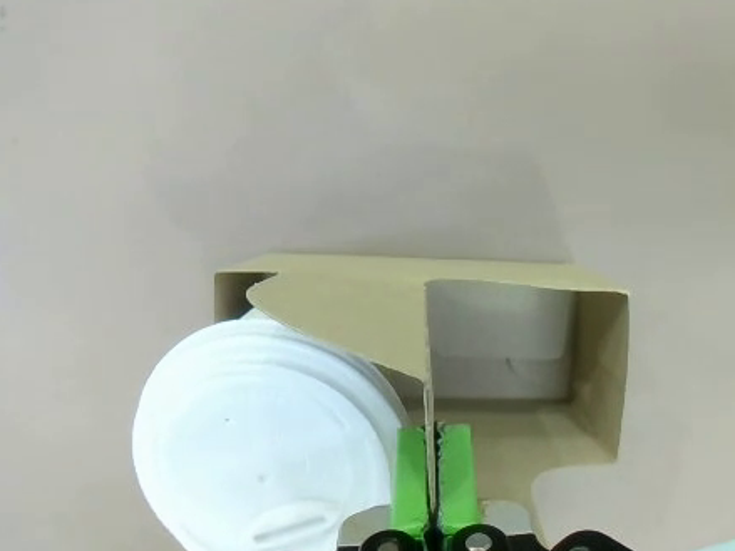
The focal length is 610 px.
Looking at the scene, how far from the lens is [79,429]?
36.0 cm

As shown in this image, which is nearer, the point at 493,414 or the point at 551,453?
the point at 551,453

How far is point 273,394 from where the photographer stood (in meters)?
0.173

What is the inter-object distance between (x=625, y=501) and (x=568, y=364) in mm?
107

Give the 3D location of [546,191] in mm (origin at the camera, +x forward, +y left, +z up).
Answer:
(330, -100, 48)

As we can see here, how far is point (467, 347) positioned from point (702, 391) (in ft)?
0.518

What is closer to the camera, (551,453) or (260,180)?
(551,453)

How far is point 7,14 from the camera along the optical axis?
1.079ft

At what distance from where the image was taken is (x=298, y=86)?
1.080ft

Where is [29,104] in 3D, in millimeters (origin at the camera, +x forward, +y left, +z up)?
(336, 216, 110)

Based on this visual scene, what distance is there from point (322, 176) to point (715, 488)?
329 millimetres

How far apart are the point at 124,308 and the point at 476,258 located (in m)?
0.210

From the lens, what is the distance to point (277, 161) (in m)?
0.335

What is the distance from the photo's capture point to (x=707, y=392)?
341 mm

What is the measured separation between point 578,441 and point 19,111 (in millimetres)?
394

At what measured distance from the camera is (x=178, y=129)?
0.335 meters

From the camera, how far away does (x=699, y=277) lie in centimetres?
33.2

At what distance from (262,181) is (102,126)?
10.7cm

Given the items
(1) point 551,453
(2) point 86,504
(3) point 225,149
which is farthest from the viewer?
(2) point 86,504

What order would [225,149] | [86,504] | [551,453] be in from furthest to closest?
[86,504] > [225,149] > [551,453]

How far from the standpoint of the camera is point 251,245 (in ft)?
1.117

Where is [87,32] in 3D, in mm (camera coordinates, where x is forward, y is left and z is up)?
(329, 175, 150)
